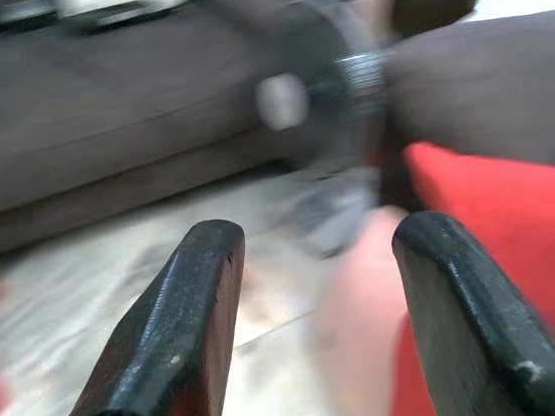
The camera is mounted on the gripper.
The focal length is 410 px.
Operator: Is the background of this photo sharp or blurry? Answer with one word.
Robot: Blurry
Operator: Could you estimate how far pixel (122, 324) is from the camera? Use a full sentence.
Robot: The distance from the camera to pixel (122, 324) is 63 mm.
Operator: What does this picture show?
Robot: Two dark gripper fingers reach over a pale floor, with grey cushioned furniture behind them and something bright red on the right.
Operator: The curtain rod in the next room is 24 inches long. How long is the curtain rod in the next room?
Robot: The curtain rod is 24 inches long.
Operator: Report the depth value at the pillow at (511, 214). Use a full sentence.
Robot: The z-distance from the camera to the pillow at (511, 214) is 310 mm.
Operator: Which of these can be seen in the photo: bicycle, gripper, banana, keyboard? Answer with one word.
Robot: Gripper
